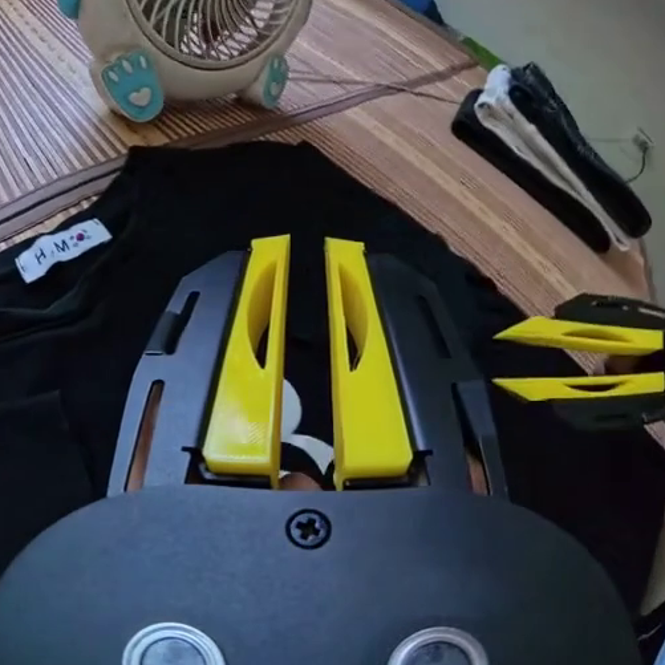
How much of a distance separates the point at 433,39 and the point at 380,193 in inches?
46.96

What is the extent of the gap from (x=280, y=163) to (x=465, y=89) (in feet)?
2.923

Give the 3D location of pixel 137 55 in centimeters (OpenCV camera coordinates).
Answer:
(-20.4, -27.9, 27.9)

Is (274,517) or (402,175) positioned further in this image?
(402,175)

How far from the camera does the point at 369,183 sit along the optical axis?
1.567ft

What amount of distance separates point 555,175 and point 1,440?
0.917 m

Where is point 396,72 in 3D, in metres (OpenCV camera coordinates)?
(0.174, -0.629, 0.767)

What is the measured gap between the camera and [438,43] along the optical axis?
3.700 feet

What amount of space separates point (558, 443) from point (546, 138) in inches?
22.89

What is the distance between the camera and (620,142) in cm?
127.3

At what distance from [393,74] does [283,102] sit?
42.2 centimetres

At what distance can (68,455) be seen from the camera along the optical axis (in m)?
0.193

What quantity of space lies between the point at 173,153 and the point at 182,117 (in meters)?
0.115

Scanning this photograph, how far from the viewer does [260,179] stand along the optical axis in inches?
14.47

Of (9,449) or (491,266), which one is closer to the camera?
(9,449)

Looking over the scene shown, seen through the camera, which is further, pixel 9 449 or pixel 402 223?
pixel 402 223

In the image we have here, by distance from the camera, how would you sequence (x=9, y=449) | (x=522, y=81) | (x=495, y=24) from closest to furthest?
(x=9, y=449), (x=522, y=81), (x=495, y=24)

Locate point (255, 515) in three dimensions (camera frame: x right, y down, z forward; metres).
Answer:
(-0.011, 0.030, 0.056)

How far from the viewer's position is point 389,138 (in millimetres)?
564

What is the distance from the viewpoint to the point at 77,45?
0.369 metres

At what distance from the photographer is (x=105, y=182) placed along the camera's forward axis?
0.295 metres

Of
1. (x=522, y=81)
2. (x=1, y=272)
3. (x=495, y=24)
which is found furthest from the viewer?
(x=495, y=24)

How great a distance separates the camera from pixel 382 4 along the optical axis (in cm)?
113.6
